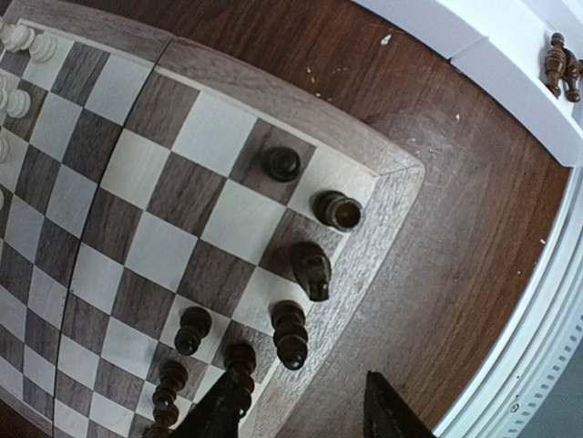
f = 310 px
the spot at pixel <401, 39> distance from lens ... 0.155m.
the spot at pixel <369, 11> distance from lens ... 0.151m.
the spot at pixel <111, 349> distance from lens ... 0.140m.
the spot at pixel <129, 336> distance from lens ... 0.140m.
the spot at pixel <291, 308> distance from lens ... 0.140m.
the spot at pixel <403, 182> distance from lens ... 0.142m.
